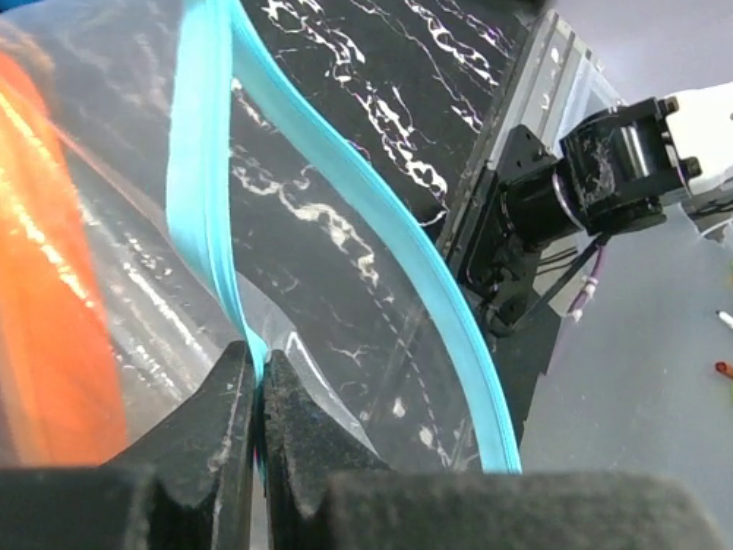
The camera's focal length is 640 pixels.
the spot at (335,69) minus the spot at (356,345) depth: 6.8 cm
the spot at (669,157) depth value: 46.2 cm
the spot at (705,84) depth from viewpoint: 75.2 cm
the spot at (569,215) depth: 52.4 cm
Euclidean distance the spot at (356,345) to the spot at (569,215): 20.8 cm
estimated depth of the spot at (726,490): 68.8 cm
d(the spot at (726,490), the spot at (701,59)): 44.8 cm
